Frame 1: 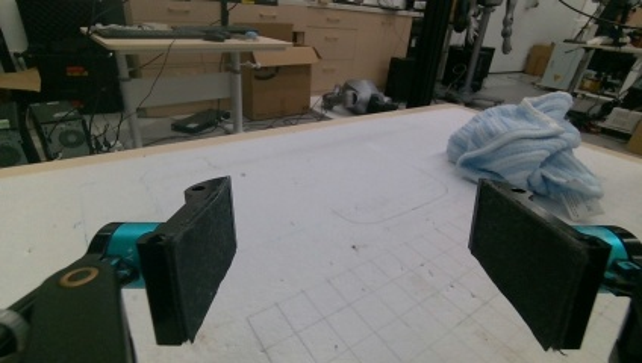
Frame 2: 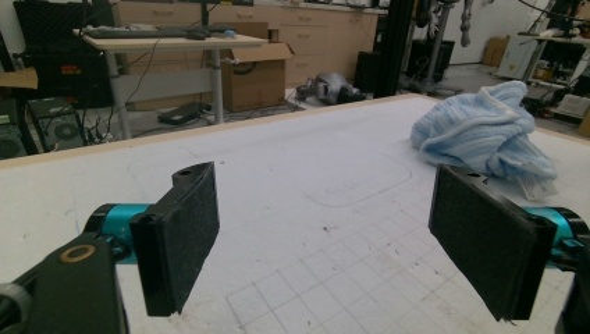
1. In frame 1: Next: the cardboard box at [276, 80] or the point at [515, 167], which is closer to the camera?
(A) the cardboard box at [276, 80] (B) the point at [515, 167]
B
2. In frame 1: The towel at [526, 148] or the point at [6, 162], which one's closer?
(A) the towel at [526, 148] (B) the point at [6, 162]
A
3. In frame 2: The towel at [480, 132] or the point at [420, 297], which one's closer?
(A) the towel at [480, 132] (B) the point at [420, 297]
B
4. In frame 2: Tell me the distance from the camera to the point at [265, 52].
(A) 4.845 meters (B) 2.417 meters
B
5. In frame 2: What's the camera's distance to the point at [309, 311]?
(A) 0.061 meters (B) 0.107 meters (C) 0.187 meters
C
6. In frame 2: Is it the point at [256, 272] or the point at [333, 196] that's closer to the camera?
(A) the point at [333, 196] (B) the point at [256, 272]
B
